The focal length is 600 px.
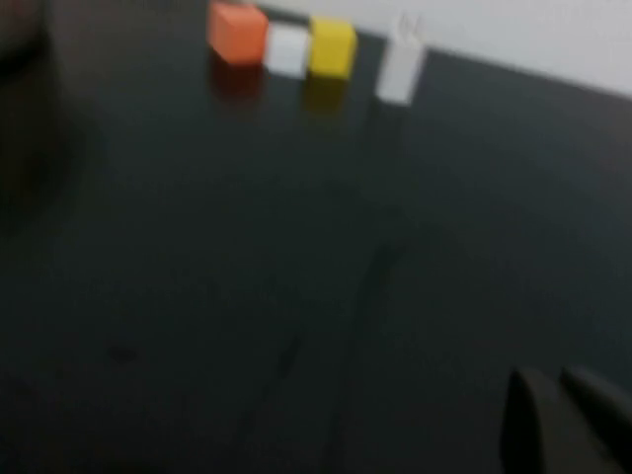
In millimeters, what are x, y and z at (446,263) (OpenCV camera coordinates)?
(78, 8, 353)

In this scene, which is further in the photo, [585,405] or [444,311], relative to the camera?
[444,311]

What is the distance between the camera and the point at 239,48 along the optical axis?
0.496 m

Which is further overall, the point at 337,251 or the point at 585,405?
the point at 337,251

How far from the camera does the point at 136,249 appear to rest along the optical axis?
0.314 metres

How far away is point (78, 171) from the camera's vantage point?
355mm

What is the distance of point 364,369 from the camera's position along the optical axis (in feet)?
0.925

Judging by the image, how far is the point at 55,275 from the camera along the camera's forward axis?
291 mm

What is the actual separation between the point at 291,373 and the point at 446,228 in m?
0.157

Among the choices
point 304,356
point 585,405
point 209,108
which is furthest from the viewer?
point 209,108

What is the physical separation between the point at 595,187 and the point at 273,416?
323 millimetres

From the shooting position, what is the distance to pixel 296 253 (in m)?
0.333

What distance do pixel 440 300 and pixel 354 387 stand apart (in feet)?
0.268

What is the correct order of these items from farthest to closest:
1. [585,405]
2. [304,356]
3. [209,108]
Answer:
[209,108], [304,356], [585,405]

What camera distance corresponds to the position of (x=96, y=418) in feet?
0.786

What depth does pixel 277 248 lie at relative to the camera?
0.334m

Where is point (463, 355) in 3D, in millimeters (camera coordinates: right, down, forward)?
(75, 53, 300)

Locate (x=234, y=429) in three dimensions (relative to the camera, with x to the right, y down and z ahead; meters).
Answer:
(-0.033, 0.074, 0.247)

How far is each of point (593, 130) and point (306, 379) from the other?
0.388m

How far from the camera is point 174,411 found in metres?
0.248

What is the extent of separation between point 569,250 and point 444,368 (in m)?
0.148

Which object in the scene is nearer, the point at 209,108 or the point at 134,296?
the point at 134,296

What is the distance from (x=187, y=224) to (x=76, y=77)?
0.184 meters
